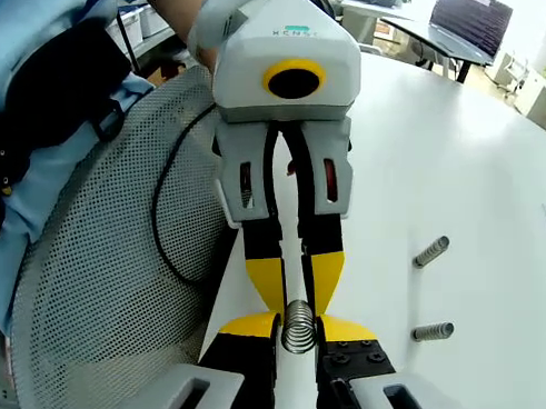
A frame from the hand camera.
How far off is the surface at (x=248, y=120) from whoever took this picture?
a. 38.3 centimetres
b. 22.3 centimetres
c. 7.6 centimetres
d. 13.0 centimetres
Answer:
d. 13.0 centimetres
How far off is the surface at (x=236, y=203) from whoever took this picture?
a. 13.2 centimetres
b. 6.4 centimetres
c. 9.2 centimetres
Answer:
a. 13.2 centimetres
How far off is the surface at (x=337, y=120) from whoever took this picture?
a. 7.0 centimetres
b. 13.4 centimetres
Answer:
b. 13.4 centimetres
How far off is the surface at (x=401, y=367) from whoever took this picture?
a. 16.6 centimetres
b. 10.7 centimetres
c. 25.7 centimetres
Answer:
a. 16.6 centimetres
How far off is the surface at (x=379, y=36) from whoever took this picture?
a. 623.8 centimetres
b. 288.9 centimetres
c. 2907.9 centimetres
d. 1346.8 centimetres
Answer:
b. 288.9 centimetres
